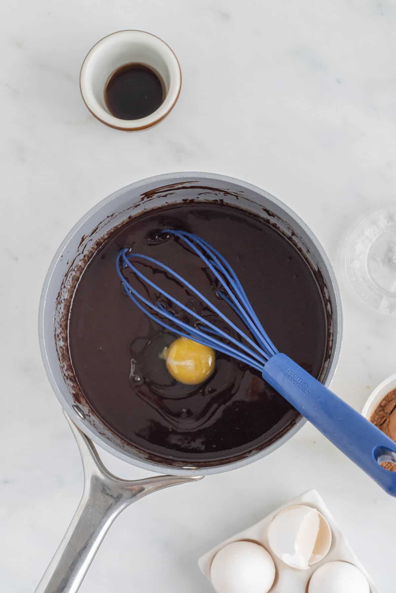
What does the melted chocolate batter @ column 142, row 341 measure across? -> Around 6.9 inches.
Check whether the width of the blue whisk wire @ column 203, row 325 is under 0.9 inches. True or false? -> False.
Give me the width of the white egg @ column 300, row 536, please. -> Around 1.7 inches.
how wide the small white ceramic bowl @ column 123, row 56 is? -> Around 2.9 inches.
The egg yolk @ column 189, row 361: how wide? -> Around 1.3 inches.
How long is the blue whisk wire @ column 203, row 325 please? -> Around 4.8 inches.
